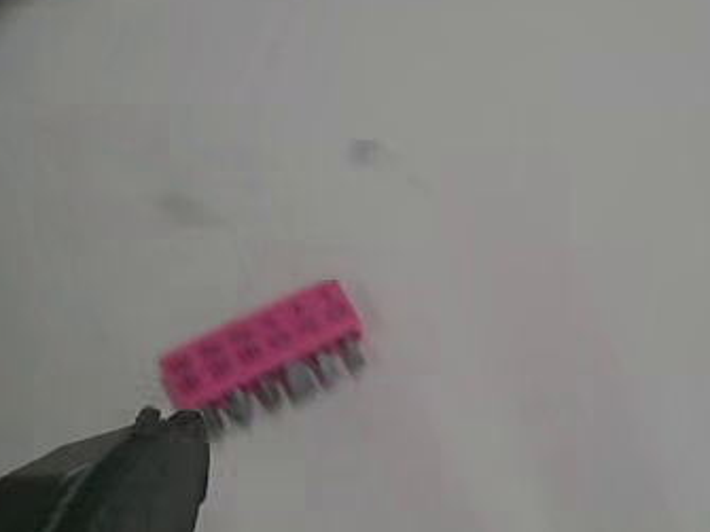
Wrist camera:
From where the picture was taken, point [268, 229] is about 9.0 inches away.
The picture puts point [174, 181] at a depth of 9.4 inches.
Comparing how far point [530, 431] and point [43, 471] are from the camera, the nearer is point [43, 471].
For point [155, 427] versus point [310, 408], the deeper object is point [310, 408].
The scene depth at point [537, 418] is 7.8 inches.
A straight line from point [268, 229] to point [155, 427] would be 5.6 inches long.
Going straight from point [530, 431] to point [43, 471] covers 5.6 inches.
